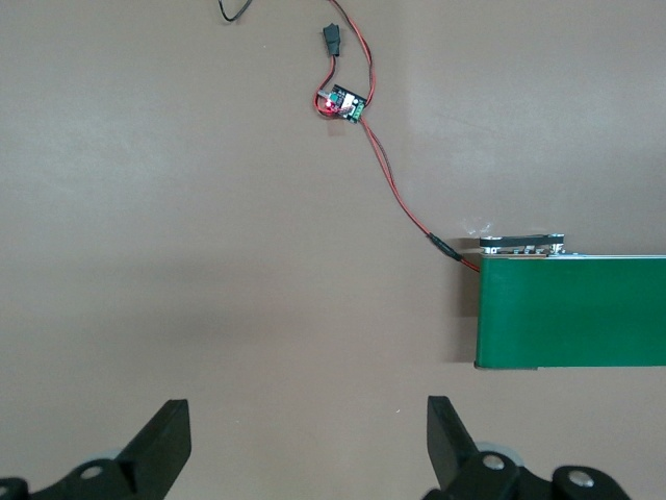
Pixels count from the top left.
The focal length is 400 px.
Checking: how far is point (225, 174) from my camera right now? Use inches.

Around 22.5 in.

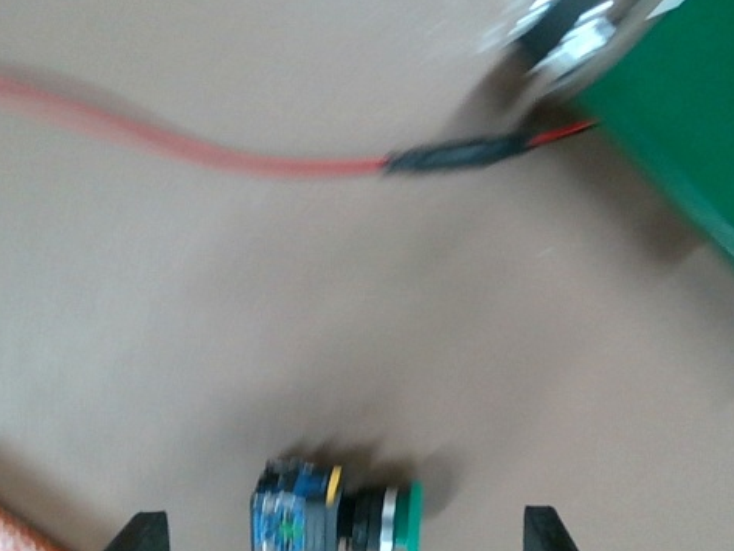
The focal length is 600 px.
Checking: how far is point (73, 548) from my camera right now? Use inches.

Around 12.3 in.

